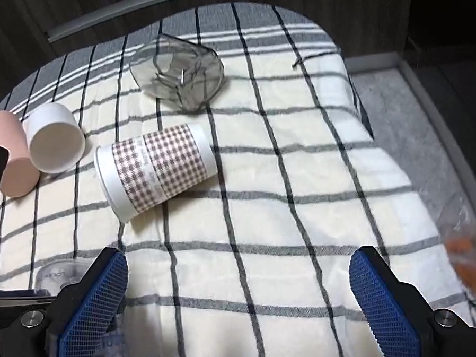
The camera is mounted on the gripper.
[request] If the pink cup located at (1, 128) slid sideways at a constant speed, which way, left or right, would get it out of the photo sooner?
[reply] Left
[request] Listing the pink cup located at (1, 128) and the plaid paper cup located at (143, 171) by position from left to right, someone accidentally reversed the order. Which ended up first, the plaid paper cup located at (143, 171) or the pink cup located at (1, 128)?
[reply] The plaid paper cup
